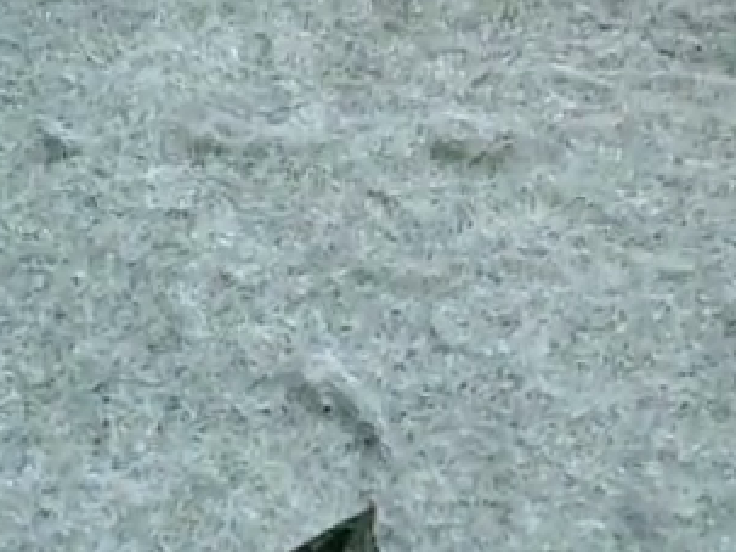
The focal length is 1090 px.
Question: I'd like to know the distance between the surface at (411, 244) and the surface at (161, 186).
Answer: 4.5 cm

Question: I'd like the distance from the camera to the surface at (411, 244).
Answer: 18.4 cm

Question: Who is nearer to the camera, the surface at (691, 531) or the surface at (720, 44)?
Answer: The surface at (691, 531)

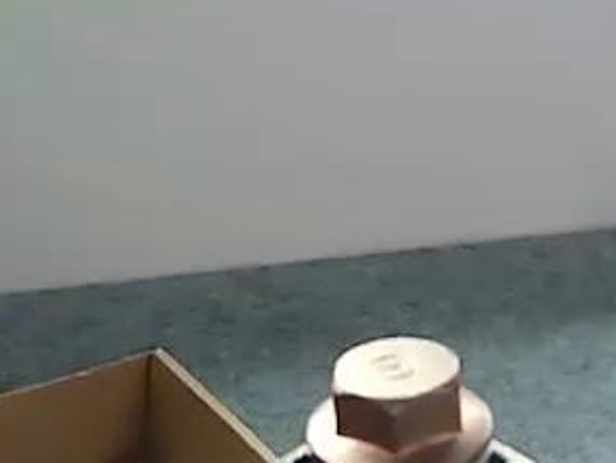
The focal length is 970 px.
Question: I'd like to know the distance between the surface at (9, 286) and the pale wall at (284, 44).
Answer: 18.5 cm

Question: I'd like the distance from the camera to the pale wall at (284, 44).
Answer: 50.9 cm

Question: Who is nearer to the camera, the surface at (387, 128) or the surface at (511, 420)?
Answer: The surface at (511, 420)

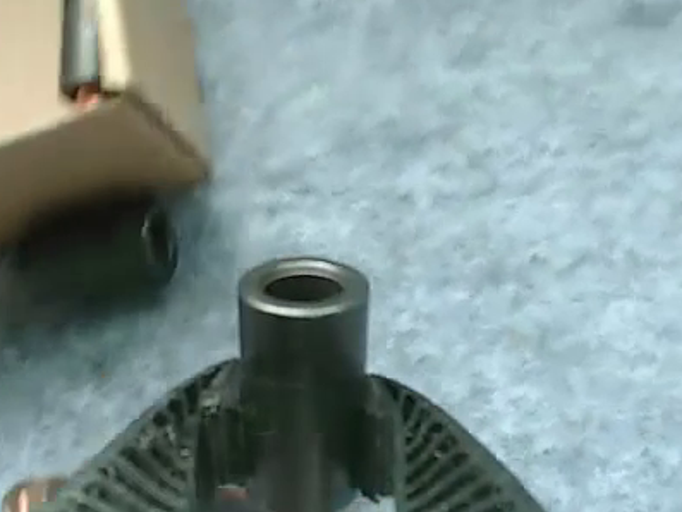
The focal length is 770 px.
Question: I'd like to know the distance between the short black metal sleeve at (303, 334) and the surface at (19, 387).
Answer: 12.0 cm

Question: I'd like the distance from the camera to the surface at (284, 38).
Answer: 19.7 cm

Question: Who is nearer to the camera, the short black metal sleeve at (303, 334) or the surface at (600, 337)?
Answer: The short black metal sleeve at (303, 334)

